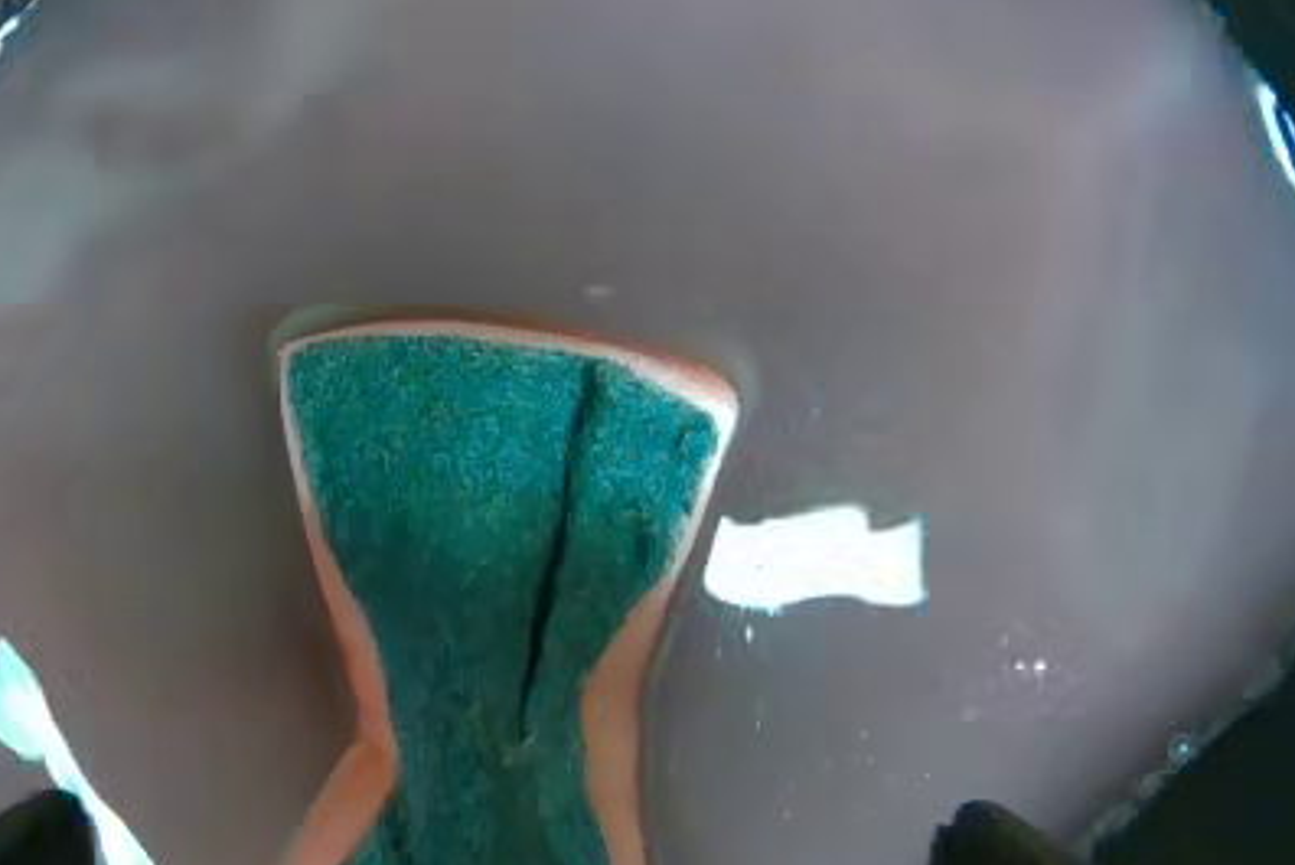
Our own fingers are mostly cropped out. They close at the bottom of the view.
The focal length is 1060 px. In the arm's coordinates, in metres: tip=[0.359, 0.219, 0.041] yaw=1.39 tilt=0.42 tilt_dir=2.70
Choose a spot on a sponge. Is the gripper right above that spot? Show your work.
Sponge: at (500, 445)
Where the gripper would land: (487, 785)
Error right in the picture ≈ 0.002 m
Error up in the picture ≈ 0.036 m
Picture right, in the arm's axes = (cos(yaw), sin(yaw)) = (cos(1.39), sin(1.39)) = (0.180, 0.984)
Picture up, in the arm's axes = (-sin(yaw), cos(yaw)) = (-0.984, 0.180)
Move = error right × picture right + error up × picture up = 0.002 × (0.180, 0.984) + 0.036 × (-0.984, 0.180) = (-0.035, 0.008) m
New position = tip + move = (0.359, 0.219) + (-0.035, 0.008) = (0.324, 0.227) m
Length of the move = √((-0.035)² + 0.008²) = 0.036 m
Lined up (within 0.02 m)? 0.036 ≥ 0.02, so no
